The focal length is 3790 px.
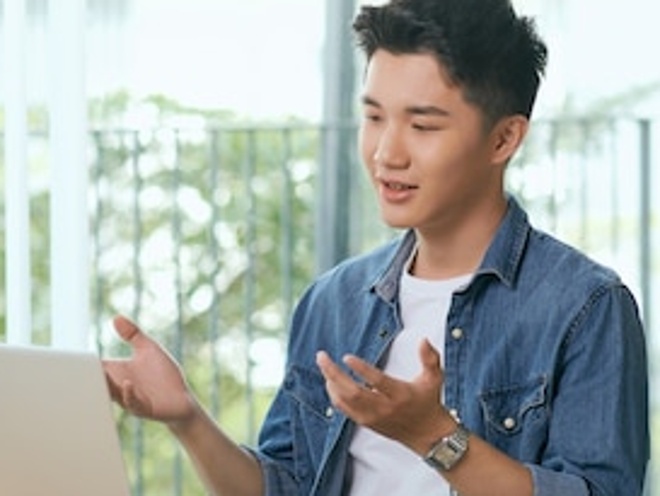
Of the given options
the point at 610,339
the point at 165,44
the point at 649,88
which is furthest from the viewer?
the point at 649,88

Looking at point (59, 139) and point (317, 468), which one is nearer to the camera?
point (317, 468)

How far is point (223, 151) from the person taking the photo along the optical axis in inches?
289

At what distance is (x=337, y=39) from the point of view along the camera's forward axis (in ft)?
24.0

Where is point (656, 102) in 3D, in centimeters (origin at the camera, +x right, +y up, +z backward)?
(72, 32, -831)

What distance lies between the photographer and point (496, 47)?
14.3 ft

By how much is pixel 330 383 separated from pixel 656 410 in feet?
16.1

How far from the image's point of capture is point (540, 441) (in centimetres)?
417

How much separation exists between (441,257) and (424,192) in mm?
150

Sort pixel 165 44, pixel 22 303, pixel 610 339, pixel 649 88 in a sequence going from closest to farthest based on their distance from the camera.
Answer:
pixel 610 339 < pixel 22 303 < pixel 165 44 < pixel 649 88

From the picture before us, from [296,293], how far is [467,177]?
3.23 meters

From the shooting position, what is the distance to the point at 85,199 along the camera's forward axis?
18.9 feet

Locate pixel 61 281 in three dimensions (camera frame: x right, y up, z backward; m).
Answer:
(-0.41, -0.05, -5.76)

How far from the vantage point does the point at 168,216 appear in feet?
23.9

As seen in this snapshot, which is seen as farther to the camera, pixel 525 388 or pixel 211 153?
pixel 211 153

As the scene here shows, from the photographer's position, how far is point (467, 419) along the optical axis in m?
4.24

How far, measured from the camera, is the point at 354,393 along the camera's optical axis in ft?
11.8

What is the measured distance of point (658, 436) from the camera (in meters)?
8.48

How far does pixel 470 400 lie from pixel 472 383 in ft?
0.07

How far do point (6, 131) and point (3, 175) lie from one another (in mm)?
196

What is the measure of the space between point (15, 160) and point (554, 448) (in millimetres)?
1682

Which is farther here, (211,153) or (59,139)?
(211,153)

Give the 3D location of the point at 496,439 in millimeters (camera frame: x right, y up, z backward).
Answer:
(185, -212, -4203)
